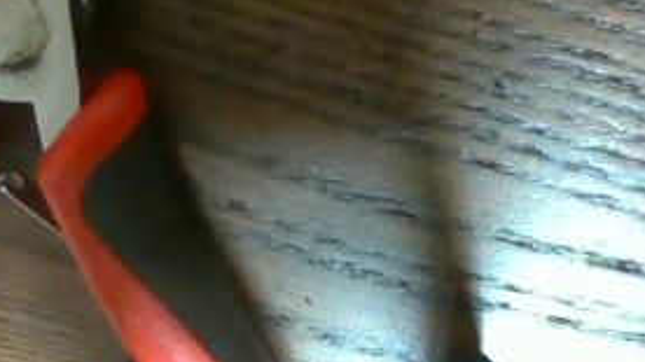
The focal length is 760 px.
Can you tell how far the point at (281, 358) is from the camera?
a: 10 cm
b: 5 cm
a
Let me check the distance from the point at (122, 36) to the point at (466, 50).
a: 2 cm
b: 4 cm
b
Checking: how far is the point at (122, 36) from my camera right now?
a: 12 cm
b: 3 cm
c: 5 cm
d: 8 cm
d
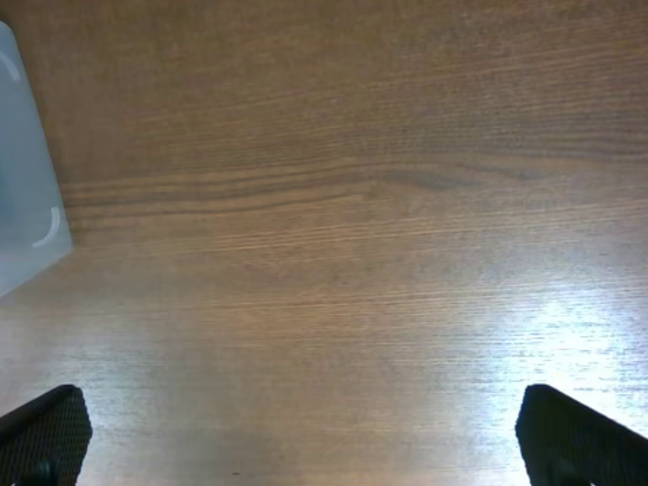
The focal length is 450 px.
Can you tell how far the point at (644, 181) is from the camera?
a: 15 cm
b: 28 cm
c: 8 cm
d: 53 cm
b
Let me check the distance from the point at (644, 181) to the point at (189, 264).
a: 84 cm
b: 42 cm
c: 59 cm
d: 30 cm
d
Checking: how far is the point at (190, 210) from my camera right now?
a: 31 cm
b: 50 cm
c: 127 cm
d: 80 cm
a
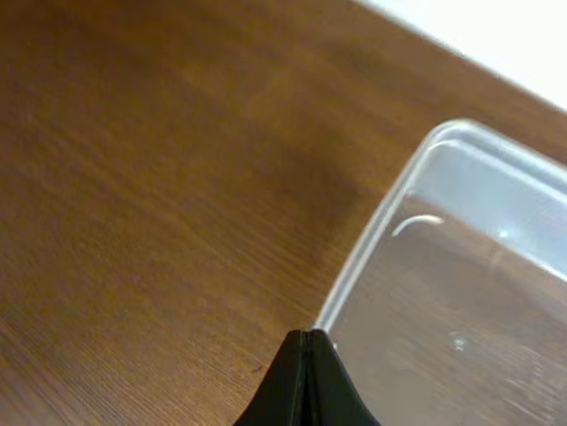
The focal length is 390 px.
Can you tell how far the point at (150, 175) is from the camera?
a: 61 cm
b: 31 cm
b
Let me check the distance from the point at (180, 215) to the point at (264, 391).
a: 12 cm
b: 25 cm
b
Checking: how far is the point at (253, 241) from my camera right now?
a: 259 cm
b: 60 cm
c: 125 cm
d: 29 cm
d
